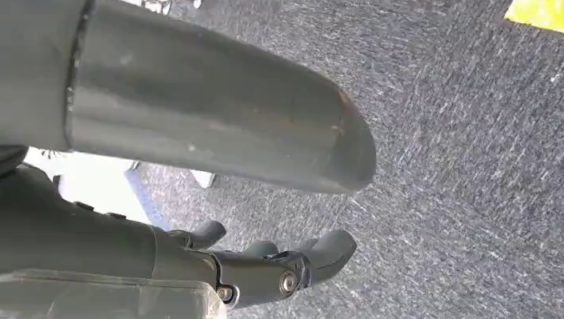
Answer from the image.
- ok so the point at (510, 211) and the point at (397, 13), which one is further away from the camera in this shot
- the point at (397, 13)
- Distance of the point at (428, 57) from the lens? (Unit: cm)
- 80.2 cm
- For this image, is the point at (488, 308) less than 29 cm away from the camera? Write 1 for yes and 0 for no.
- 0
- The point at (373, 99) is how far from the camera? (Unit: cm)
- 89.7 cm
- Does the gap between the lens and the point at (423, 161) exceed 200 cm? Write 1 for yes and 0 for no.
- 0
- the camera and the point at (472, 81) more than 40 cm apart? Write 1 for yes and 0 for no.
- 1
